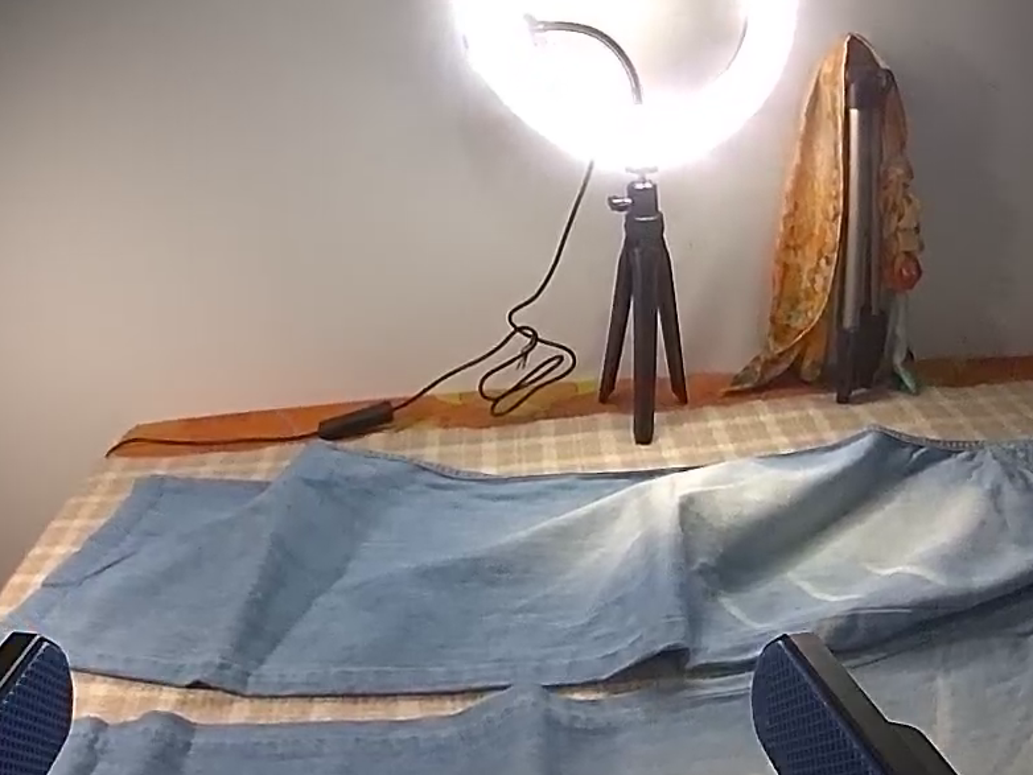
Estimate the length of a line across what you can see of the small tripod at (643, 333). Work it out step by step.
Real span ≈ 20.3 cm
Endpoints: (643, 174), (643, 444)
Apparent span = 444 - 174 = 270 px
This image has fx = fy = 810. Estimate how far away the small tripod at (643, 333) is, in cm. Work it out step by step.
Depth = focal length × real span / apparent span = 810 × 20.3 / 270 = 60.9 cm
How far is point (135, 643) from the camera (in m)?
0.450
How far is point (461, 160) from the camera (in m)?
0.627
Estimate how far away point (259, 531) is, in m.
0.500
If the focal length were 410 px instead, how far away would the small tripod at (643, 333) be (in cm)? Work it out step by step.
Depth = focal length × real span / apparent span = 410 × 20.3 / 270 = 30.8 cm
